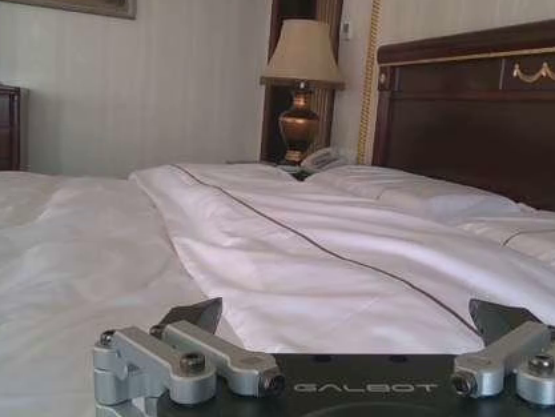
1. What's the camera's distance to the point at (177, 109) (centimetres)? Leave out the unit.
364.1
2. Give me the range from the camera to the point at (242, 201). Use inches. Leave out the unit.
39.8
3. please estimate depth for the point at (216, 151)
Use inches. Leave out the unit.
148.7
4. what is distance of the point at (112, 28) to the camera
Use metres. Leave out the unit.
3.408
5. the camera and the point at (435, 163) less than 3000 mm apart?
yes
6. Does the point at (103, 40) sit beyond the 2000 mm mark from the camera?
yes
